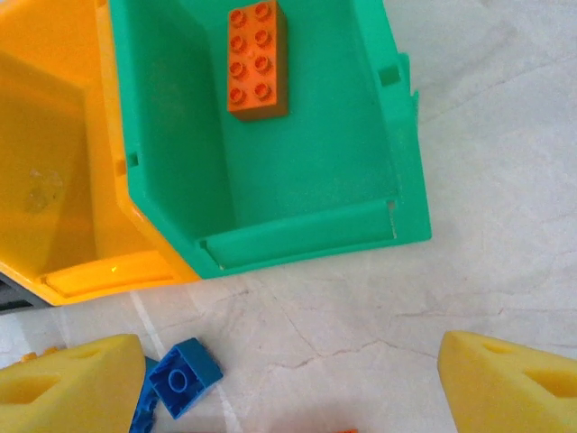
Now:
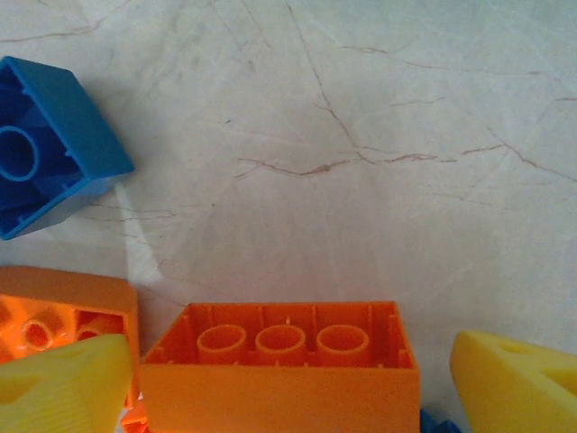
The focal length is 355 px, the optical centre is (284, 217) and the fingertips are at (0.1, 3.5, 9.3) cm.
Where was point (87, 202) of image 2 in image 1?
[205, 395]
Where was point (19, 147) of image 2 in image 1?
[179, 378]
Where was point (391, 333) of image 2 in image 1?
out of view
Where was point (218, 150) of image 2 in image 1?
[258, 360]
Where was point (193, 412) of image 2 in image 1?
out of view
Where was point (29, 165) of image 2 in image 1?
[183, 385]
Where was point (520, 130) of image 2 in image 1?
[383, 332]
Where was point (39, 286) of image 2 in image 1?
out of view
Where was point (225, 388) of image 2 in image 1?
out of view
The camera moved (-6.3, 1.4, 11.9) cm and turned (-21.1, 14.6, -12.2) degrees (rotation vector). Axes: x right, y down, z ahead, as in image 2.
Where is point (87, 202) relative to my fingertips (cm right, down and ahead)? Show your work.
Same point in image 1: (205, 395)
Lens distortion: small
With the camera's turn undone = (205, 395) rotated by (21.1, -14.6, 12.2) degrees = (92, 232)
Parallax in y = 232 - 202 = 30 px
Pixels from centre = 232 - 217 = 15 px
Depth = (focal length × move down - pixels from centre × move ahead) / parallax = (355 × 1.4 - 15 × 11.9) / 30 = (497 - 178.5) / 30 = 318.5 / 30 = 10.6 cm
Right of the camera = (x - centre x) × depth / focal length = (87 - 284) × 10.6 / 355 = -5.9 cm
Down from the camera = (y - centre y) × depth / focal length = (202 - 217) × 10.6 / 355 = -0.4 cm
Offset = (right, down, depth) - fingertips = (-5.9, -0.4, 10.6) - (0.1, 3.5, 9.3) = (-6.0, -3.9, 1.3) cm
Would closing now pinch that exact spot? no
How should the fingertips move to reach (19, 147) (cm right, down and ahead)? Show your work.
Same point in image 1: (179, 378)
Lens distortion: small
With the camera's turn undone = (179, 378) rotated by (21.1, -14.6, 12.2) degrees = (64, 212)
Parallax in y = 212 - 147 = 65 px
Pixels from centre = 212 - 217 = -5 px
Depth = (focal length × move down - pixels from centre × move ahead) / parallax = (355 × 1.4 - (-5) × 11.9) / 65 = (497 - (-59.5)) / 65 = 556.5 / 65 = 8.6 cm
Right of the camera = (x - centre x) × depth / focal length = (19 - 284) × 8.6 / 355 = -6.4 cm
Down from the camera = (y - centre y) × depth / focal length = (147 - 217) × 8.6 / 355 = -1.7 cm
Offset = (right, down, depth) - fingertips = (-6.4, -1.7, 8.6) - (0.1, 3.5, 9.3) = (-6.5, -5.2, -0.7) cm
Would closing now pinch that exact spot? no
